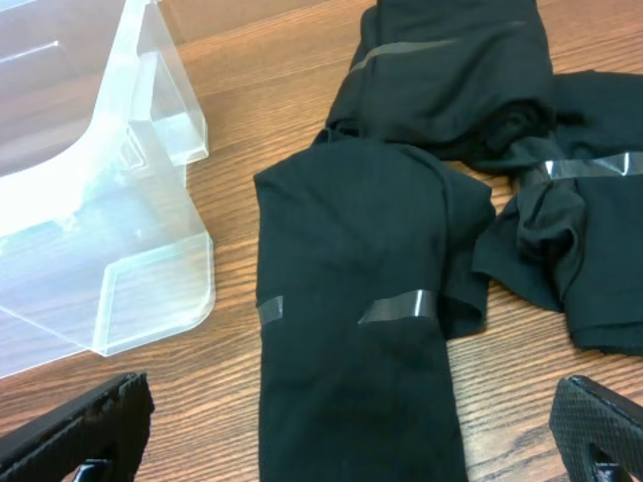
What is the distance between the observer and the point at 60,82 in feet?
1.29

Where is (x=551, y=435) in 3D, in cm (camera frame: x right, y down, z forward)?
(10.2, 8.6, 18.5)

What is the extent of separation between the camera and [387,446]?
0.18 meters

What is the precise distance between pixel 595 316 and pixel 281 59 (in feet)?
1.27

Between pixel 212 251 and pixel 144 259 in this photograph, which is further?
pixel 212 251

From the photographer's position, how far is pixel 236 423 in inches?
8.98

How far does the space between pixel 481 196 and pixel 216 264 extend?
0.581ft

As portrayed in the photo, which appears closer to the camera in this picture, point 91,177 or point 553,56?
point 91,177

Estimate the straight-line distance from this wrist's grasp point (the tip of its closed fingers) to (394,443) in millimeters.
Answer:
107

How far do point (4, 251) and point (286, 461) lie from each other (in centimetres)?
15.1

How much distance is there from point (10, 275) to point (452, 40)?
1.024ft

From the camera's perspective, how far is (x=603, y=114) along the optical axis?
9.64 inches

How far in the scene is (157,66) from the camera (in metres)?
0.28

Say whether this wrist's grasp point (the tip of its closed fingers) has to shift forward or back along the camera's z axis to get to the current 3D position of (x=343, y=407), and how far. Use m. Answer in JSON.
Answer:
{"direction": "forward", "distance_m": 0.102}

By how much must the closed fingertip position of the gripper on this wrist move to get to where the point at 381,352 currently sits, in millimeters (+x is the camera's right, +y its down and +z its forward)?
(22, 18, 109)

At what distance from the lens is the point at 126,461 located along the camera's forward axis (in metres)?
0.09

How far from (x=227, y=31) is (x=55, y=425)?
550mm

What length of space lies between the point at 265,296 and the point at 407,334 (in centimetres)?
8.3

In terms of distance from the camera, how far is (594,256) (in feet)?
0.67

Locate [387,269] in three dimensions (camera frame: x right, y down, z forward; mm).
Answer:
(35, 15, 224)

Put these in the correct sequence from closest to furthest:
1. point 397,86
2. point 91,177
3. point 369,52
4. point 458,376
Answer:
point 91,177 → point 458,376 → point 397,86 → point 369,52

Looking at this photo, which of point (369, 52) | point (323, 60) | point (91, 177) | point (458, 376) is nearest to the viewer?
point (91, 177)

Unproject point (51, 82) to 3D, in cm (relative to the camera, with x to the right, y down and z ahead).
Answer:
(-23.4, -13.8, 39.2)

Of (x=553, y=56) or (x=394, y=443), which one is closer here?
(x=394, y=443)

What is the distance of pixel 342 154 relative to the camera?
27.5 cm

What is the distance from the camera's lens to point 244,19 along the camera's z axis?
1.797 feet

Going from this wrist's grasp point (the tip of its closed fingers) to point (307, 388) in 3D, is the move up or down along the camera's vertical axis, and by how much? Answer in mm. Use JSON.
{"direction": "down", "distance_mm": 36}
